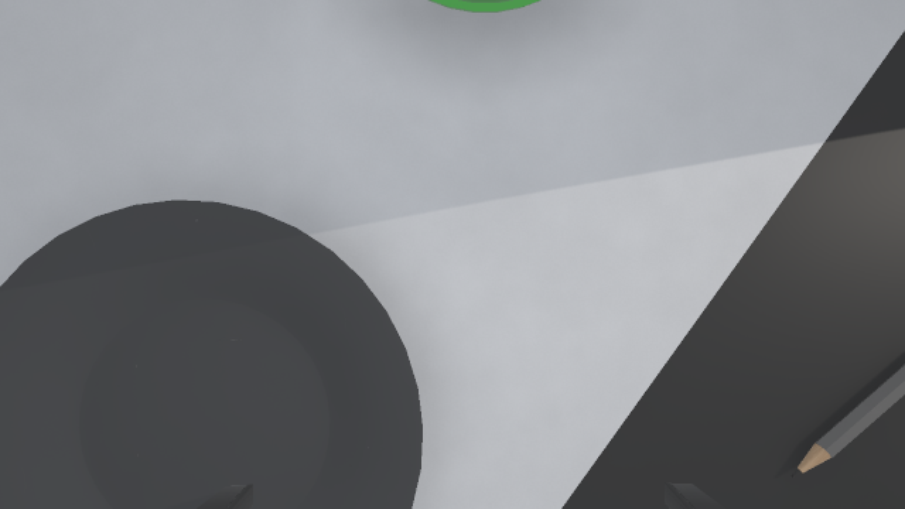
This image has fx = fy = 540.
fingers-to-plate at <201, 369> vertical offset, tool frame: 1.0 centimetres up
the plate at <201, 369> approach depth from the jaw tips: 9.6 centimetres
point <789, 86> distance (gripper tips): 22.3 centimetres
